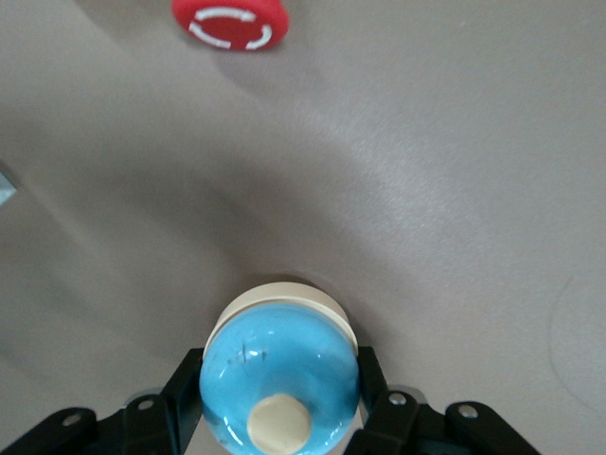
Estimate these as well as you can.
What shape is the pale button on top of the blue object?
It is round.

How far does the camera sit from the blue bell located at (280,374)? (in centimetres)
11.7 centimeters

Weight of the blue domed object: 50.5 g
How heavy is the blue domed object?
50.5 g

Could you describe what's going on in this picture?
A shiny blue domed object with a cream rim and cream button sits between black gripper fingers on a plain greyish surface. A red item with white curved arrows is partly visible at the top edge, and a small pale-blue corner of something pokes in from the left.

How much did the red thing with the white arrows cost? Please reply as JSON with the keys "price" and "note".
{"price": null, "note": "The photo doesn't show what it cost, so I can't tell."}

how far away is the spot at (184,404) from the camera in this shot
(in centimetres)
12.3 centimeters

